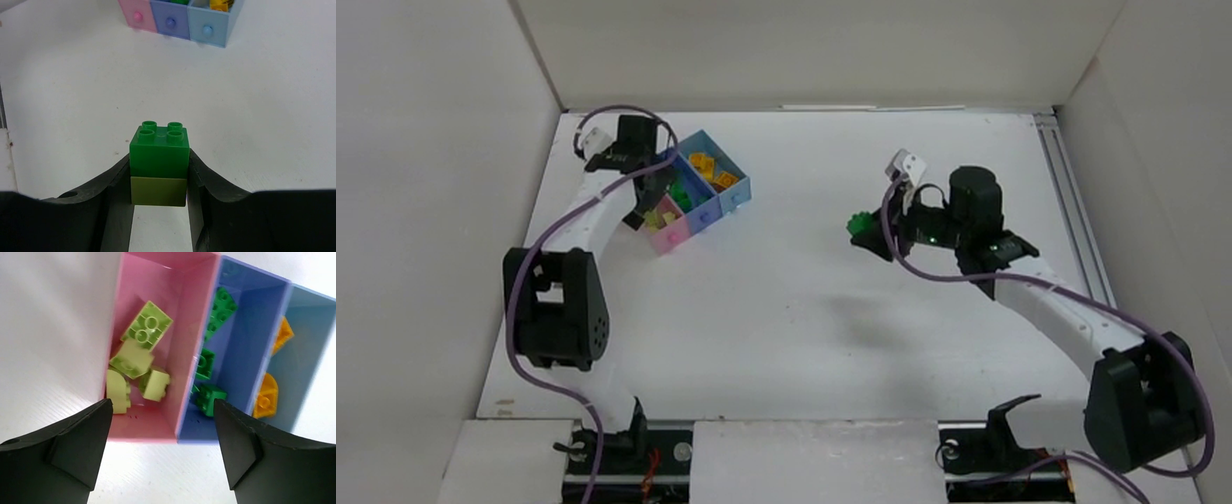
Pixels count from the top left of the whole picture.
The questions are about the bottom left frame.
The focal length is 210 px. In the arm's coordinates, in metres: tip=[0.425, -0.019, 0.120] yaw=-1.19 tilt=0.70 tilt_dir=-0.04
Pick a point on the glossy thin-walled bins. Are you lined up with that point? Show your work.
Glossy thin-walled bins: at (152, 430)
Where the gripper would land if lowered straight down: (140, 378)
Error right in the image ≈ 0.001 m
Error up in the image ≈ -0.043 m
Image right, in the arm's axes = (cos(yaw), sin(yaw)) = (cos(-1.19), sin(-1.19)) = (0.372, -0.928)
Image up, in the arm's axes = (-sin(yaw), cos(yaw)) = (0.928, 0.372)
Move = error right × image right + error up × image up = 0.001 × (0.372, -0.928) + (-0.043) × (0.928, 0.372) = (-0.040, -0.017) m
Goal = tip + move = (0.425, -0.019) + (-0.040, -0.017) = (0.385, -0.036) m
Distance to move = √((-0.040)² + (-0.017)²) = 0.043 m
Lined up (within 0.02 m)? 0.043 ≥ 0.02, so no
